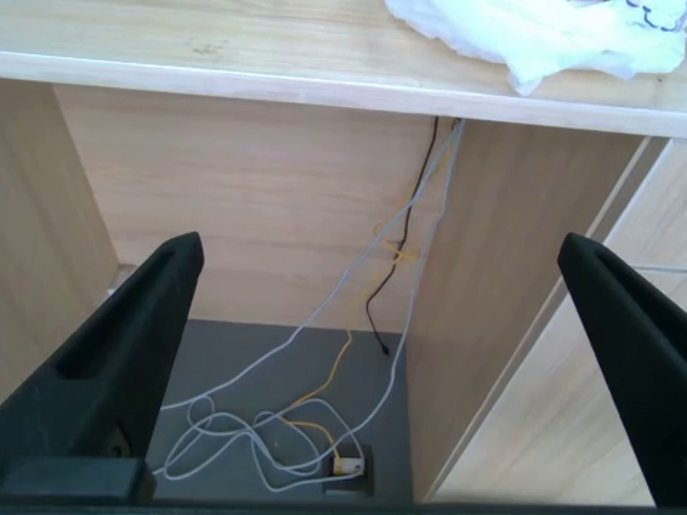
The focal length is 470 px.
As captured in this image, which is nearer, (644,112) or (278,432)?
(644,112)

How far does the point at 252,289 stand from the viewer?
1238mm

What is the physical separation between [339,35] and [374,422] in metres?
0.98

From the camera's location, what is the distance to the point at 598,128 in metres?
0.34

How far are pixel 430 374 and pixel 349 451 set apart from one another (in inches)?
11.65

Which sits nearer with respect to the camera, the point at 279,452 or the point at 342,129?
the point at 342,129

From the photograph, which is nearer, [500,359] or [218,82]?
[218,82]

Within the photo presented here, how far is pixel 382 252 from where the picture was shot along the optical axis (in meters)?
1.12

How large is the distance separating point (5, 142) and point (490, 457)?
920mm

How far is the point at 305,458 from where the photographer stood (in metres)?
1.11

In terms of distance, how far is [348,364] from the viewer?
1.26 metres

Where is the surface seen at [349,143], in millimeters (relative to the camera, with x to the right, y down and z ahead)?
(14, -217, 930)

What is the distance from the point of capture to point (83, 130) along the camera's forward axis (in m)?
0.94

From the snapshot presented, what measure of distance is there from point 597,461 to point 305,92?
2.483 feet

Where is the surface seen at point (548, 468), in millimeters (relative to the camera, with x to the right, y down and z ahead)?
(343, 353, 789)

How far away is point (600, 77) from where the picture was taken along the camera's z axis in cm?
36.1

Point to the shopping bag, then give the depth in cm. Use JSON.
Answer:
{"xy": [538, 35], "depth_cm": 31.1}

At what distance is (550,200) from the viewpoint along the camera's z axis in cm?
52.2
